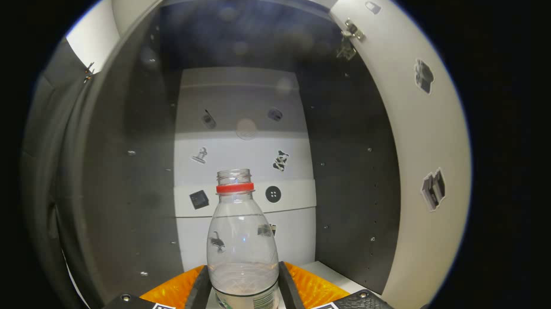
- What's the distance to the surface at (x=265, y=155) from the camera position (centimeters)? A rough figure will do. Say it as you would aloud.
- Forty-seven centimetres
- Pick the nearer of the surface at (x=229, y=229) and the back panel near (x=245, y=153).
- The surface at (x=229, y=229)
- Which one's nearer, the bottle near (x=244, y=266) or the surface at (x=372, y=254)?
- The bottle near (x=244, y=266)
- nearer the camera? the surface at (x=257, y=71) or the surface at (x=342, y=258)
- The surface at (x=342, y=258)
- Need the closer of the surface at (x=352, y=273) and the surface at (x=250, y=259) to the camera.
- The surface at (x=250, y=259)
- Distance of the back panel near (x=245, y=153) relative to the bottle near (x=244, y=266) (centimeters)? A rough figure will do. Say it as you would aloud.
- Thirty-seven centimetres
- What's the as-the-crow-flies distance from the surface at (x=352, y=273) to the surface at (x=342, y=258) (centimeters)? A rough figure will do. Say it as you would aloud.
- Five centimetres
